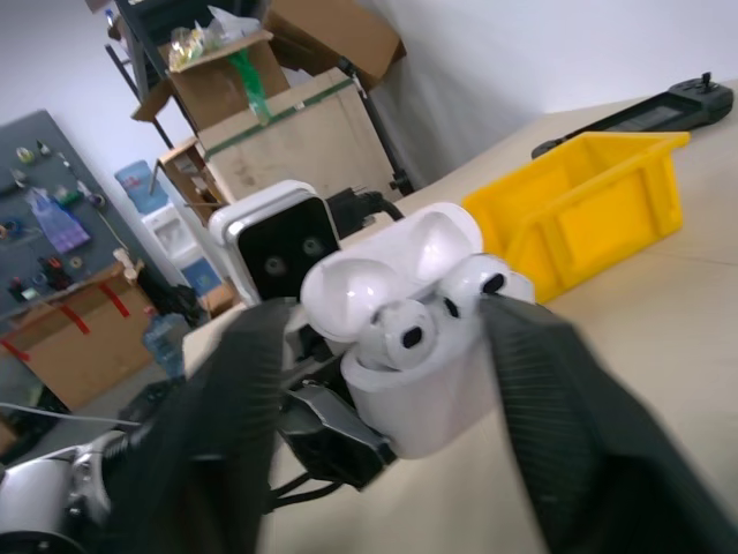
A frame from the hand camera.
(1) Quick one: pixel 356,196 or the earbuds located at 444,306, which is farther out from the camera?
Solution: From the camera's viewpoint, the farther of the earbuds located at 444,306 and pixel 356,196 is pixel 356,196.
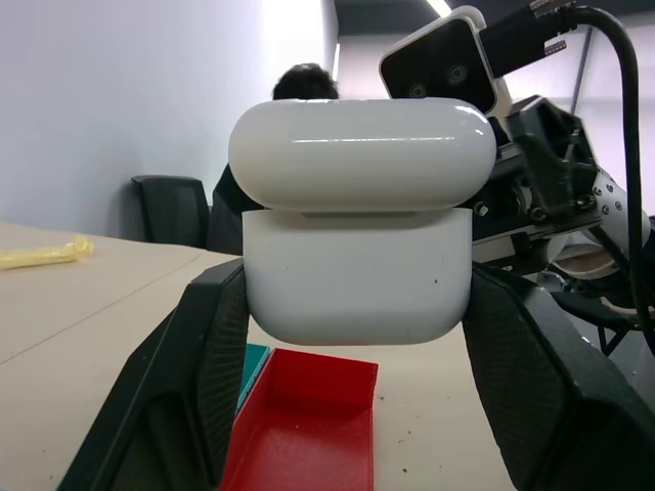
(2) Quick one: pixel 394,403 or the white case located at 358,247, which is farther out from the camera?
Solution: From the camera's viewpoint, the farther of the white case located at 358,247 and pixel 394,403 is pixel 394,403.
